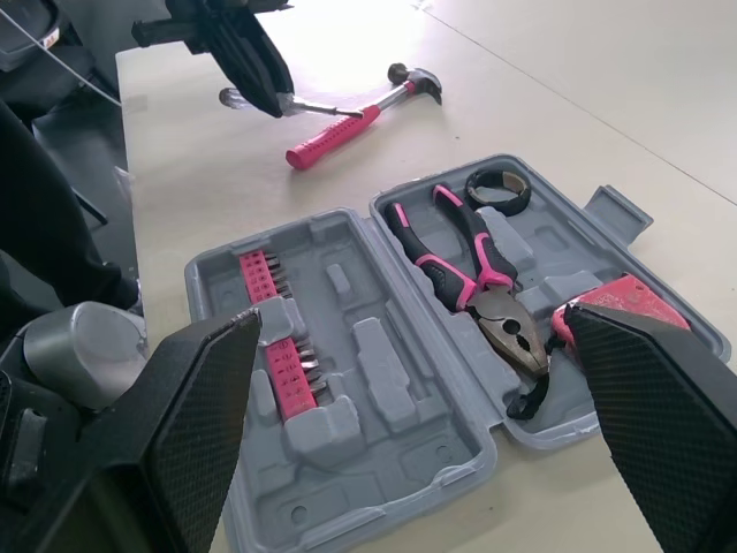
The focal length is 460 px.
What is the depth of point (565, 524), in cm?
19.7
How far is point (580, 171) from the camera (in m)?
0.356
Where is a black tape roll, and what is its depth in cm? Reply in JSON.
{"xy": [515, 183], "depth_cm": 33.0}
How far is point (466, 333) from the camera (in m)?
0.245
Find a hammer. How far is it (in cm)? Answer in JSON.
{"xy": [410, 81], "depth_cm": 45.4}
